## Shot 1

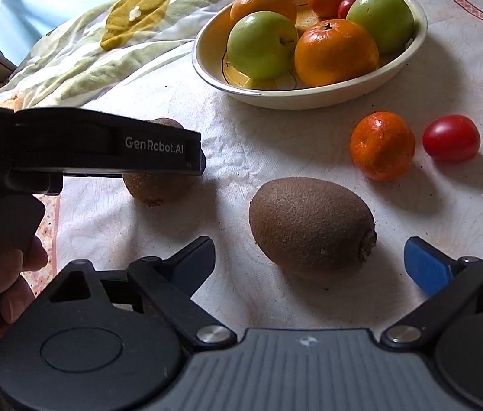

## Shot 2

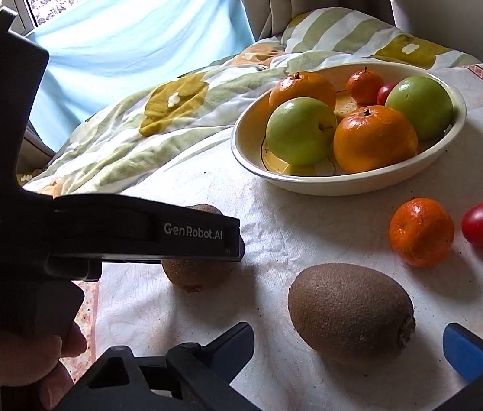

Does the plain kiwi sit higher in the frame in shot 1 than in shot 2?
yes
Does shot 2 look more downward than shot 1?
no
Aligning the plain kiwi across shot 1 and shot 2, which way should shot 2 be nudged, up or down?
up
